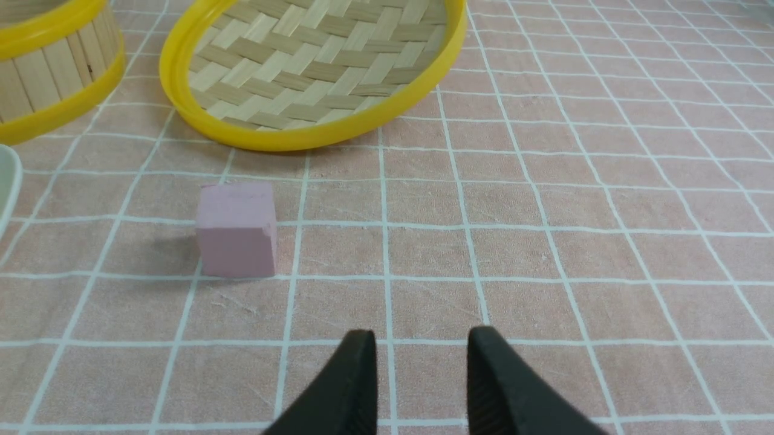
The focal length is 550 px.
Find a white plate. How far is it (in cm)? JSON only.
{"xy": [9, 157], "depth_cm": 28.9}
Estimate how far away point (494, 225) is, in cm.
32.0
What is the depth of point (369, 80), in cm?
38.4
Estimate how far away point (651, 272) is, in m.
0.301
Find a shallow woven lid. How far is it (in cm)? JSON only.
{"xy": [302, 61], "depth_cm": 41.2}
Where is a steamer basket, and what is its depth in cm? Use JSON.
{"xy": [63, 56], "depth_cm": 34.5}
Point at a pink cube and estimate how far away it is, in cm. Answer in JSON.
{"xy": [234, 213], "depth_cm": 25.9}
